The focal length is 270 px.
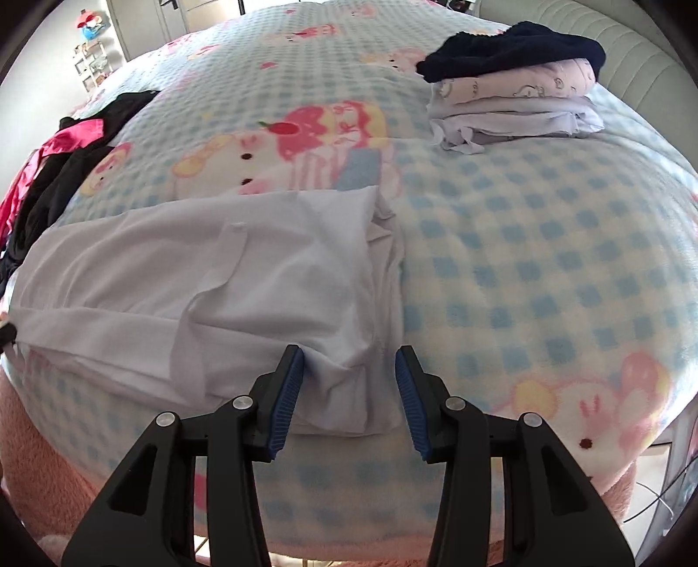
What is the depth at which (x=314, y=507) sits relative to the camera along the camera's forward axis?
0.106 meters

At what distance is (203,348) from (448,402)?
108 mm

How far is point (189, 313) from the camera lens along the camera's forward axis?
116 millimetres

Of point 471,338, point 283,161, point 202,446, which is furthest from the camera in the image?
point 283,161

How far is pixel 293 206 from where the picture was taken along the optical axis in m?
0.148

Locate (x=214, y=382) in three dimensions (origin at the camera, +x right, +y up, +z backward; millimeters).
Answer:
(-63, -47, -110)

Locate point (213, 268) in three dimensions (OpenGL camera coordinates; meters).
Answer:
(-0.073, 0.009, -0.134)

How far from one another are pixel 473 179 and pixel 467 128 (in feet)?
0.256

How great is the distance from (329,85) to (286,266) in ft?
1.030

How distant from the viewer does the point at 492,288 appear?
14.6 cm

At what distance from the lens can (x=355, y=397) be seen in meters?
0.112

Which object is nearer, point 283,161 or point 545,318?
point 545,318

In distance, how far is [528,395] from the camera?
0.364 ft

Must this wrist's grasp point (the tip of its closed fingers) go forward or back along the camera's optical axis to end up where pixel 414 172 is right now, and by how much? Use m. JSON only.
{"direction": "forward", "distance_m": 0.070}

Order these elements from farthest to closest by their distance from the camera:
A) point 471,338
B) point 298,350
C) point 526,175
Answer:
point 526,175
point 471,338
point 298,350

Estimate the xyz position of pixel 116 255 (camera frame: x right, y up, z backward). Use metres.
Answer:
(-0.159, 0.020, -0.134)

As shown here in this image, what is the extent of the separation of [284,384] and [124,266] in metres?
0.140

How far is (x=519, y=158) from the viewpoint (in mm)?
186

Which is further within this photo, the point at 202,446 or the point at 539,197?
the point at 539,197

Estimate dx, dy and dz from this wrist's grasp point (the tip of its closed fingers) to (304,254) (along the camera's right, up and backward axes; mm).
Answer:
(-22, 51, -2)

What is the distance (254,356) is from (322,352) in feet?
0.104

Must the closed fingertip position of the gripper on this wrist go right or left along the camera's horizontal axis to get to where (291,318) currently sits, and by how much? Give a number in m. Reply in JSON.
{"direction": "left", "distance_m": 0.026}

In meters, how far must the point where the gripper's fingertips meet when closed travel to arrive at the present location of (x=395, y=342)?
0.024

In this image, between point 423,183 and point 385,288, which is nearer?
point 385,288

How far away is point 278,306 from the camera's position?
11.9 cm

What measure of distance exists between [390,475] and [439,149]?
0.257 metres

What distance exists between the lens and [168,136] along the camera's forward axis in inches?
10.72
